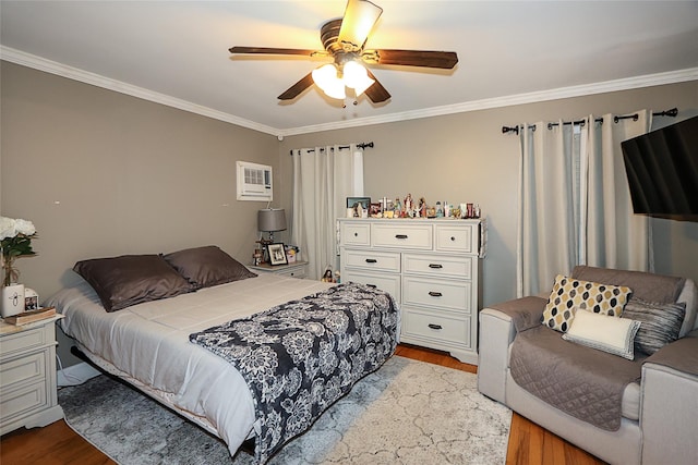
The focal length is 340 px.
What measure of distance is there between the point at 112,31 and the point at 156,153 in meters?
1.32

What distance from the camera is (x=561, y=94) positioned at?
10.1ft

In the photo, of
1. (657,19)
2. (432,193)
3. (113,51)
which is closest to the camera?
(657,19)

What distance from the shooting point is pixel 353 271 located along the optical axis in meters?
3.73

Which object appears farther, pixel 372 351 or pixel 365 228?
pixel 365 228

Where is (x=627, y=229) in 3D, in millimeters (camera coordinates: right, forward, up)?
(2376, 2871, 28)

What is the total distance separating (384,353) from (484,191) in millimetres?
1970

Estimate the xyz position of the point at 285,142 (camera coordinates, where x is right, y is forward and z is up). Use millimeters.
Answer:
(-890, 4695, 1262)

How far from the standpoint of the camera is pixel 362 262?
145 inches

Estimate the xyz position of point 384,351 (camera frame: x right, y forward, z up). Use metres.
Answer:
(0.28, 2.65, -0.94)

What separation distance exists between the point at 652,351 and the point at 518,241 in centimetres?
142

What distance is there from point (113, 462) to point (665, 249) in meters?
4.22

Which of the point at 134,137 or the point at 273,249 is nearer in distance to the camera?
the point at 134,137

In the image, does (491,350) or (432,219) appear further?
(432,219)

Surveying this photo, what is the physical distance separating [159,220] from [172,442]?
2038mm

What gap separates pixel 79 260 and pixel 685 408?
13.0ft

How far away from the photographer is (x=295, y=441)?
2.03 m

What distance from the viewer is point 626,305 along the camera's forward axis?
227 cm

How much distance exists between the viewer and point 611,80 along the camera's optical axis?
2861mm

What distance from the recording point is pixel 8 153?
236cm

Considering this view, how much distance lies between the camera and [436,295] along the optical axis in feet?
10.7

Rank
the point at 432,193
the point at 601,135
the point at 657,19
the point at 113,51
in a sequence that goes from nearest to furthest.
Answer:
the point at 657,19
the point at 113,51
the point at 601,135
the point at 432,193

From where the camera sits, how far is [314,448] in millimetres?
1975
